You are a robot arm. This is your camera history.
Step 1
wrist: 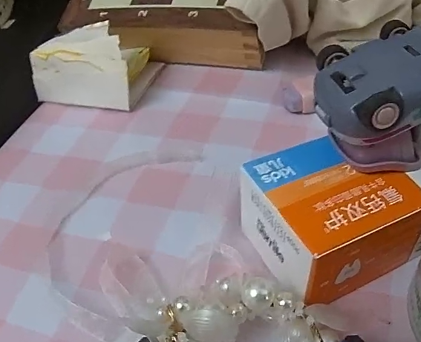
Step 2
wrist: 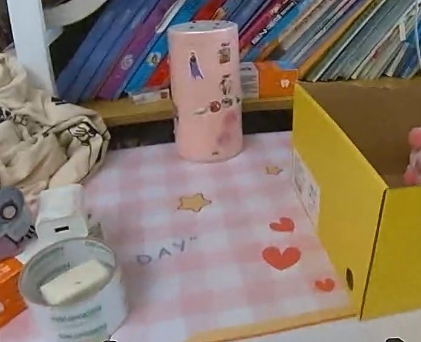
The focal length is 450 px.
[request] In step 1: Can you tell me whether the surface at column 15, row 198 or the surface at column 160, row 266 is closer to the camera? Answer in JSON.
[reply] {"result": "surface at column 160, row 266"}
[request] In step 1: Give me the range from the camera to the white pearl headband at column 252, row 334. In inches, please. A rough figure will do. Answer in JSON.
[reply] {"result_in": 6}
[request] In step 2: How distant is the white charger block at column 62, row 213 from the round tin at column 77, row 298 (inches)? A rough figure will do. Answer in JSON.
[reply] {"result_in": 3}
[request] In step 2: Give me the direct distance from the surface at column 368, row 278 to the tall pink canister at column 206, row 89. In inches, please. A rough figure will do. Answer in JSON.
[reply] {"result_in": 12}
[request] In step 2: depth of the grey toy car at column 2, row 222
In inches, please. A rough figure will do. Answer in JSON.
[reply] {"result_in": 13}
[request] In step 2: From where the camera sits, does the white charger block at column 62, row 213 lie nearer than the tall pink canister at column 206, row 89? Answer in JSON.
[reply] {"result": true}
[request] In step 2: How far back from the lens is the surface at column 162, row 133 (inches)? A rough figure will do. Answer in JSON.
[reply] {"result_in": 26}
